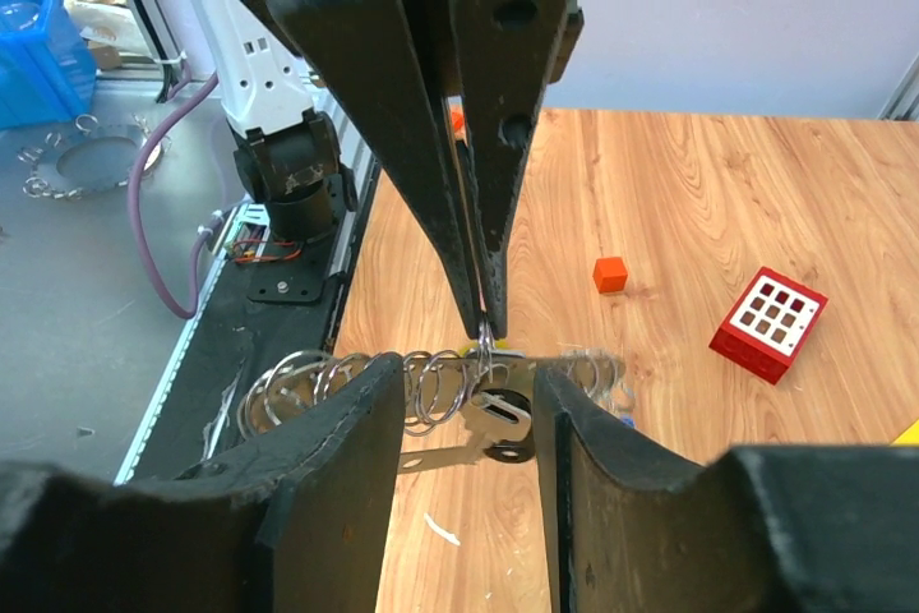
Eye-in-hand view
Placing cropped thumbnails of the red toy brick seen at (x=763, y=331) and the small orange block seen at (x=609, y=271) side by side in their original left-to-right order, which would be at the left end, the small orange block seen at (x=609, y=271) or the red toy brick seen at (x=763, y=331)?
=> the small orange block
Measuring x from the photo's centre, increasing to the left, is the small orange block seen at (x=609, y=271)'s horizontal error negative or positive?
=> negative
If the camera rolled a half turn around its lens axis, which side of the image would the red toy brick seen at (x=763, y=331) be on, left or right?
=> left
